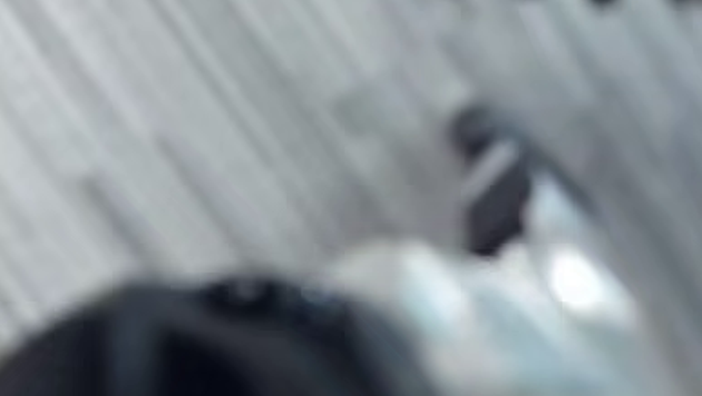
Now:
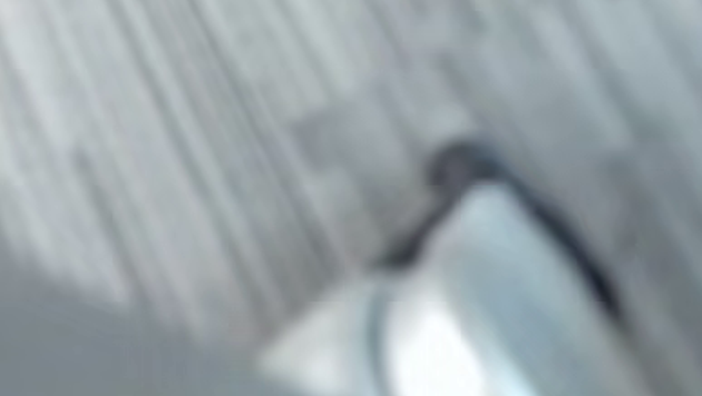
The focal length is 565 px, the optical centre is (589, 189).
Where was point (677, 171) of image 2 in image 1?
[632, 119]
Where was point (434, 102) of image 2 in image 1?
[441, 77]
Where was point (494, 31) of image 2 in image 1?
[482, 15]
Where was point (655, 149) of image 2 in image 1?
[615, 103]
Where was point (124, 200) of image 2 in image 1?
[206, 174]
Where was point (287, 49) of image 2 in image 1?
[316, 41]
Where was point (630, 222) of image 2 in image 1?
[599, 161]
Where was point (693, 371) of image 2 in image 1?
[649, 263]
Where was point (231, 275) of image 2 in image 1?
[303, 224]
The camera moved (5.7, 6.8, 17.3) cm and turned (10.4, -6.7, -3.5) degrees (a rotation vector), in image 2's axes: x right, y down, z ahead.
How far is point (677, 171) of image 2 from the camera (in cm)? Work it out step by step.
In image 1: (632, 119)
Lens distortion: small
With the camera's turn undone = (632, 119) rotated by (-10.4, 6.7, 3.5) degrees = (700, 227)
Shift in y = 227 - 171 = 56 px
Pixels from centre = 227 - 189 = 38 px
Depth = (focal length * move down - pixels from centre * move ahead) / shift = (565 * 6.8 - 38 * 17.3) / 56 = (3842 - 657.4) / 56 = 3184.6 / 56 = 56.9 cm
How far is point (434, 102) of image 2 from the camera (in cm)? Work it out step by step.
In image 1: (441, 77)
Lens distortion: small
With the camera's turn undone = (441, 77) rotated by (-10.4, 6.7, 3.5) degrees = (516, 176)
Shift in x = 516 - 434 = 82 px
Pixels from centre = 516 - 589 = -73 px
Depth = (focal length * move right - pixels from centre * move ahead) / shift = (565 * 5.7 - (-73) * 17.3) / 82 = (3220.5 - (-1262.9)) / 82 = 4483.4 / 82 = 54.7 cm
